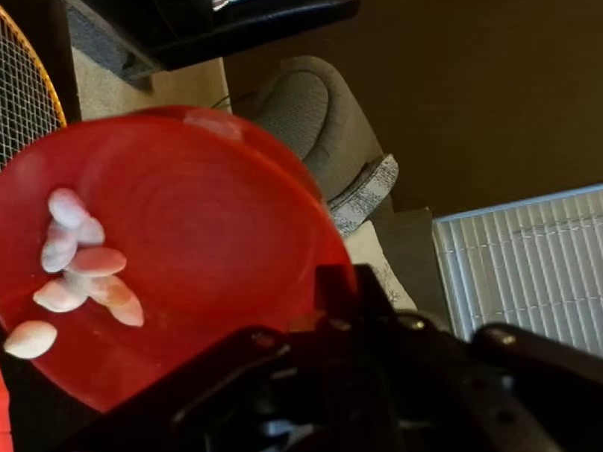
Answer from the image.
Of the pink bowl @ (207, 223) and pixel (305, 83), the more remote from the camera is pixel (305, 83).
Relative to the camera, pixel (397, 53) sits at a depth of 8.4 ft.
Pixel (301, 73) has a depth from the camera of 4.7 ft.
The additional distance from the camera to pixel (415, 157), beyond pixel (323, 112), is 3.5 ft.
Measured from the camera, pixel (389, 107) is 8.4 ft away.
